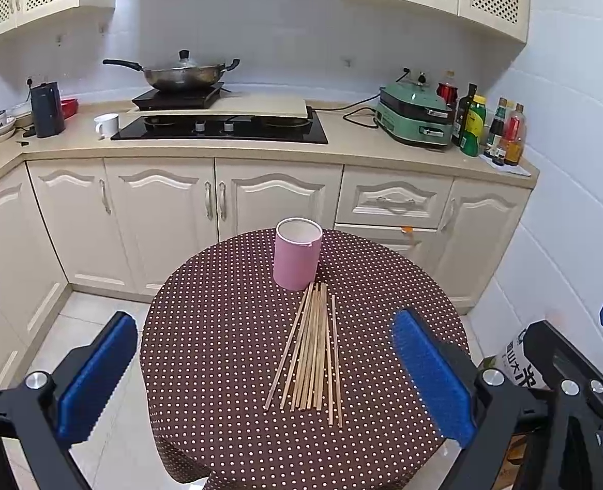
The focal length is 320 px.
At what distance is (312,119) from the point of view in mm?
1177

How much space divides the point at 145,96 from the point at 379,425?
3.797 feet

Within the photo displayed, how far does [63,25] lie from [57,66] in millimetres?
232

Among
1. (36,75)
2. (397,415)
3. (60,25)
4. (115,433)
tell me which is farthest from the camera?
(36,75)

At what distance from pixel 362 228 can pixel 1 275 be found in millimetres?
1339

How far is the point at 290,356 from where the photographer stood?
1.520 feet

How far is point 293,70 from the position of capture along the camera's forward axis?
1.258 m

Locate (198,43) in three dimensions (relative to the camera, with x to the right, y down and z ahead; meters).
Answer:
(-0.435, -0.885, 1.148)

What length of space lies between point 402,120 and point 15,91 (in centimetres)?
203.0

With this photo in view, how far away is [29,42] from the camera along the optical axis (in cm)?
96.1

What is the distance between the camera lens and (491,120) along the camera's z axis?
109.4cm

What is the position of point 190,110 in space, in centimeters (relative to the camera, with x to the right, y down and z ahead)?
(-35.8, -44.2, 93.6)

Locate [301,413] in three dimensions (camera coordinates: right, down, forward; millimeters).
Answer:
(5, 226, 387)

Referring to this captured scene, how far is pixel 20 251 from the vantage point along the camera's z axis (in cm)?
87.7

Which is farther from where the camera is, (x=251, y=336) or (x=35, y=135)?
(x=35, y=135)

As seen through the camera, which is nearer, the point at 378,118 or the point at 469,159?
the point at 469,159

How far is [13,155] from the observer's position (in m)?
0.794

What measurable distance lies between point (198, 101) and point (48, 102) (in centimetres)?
66.4

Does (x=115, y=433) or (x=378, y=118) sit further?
(x=378, y=118)

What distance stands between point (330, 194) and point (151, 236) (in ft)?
2.182

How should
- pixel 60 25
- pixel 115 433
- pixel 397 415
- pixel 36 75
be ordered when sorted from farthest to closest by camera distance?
pixel 36 75 > pixel 60 25 > pixel 115 433 > pixel 397 415

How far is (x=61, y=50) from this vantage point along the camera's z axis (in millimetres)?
1042

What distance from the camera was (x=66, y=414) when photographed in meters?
0.057
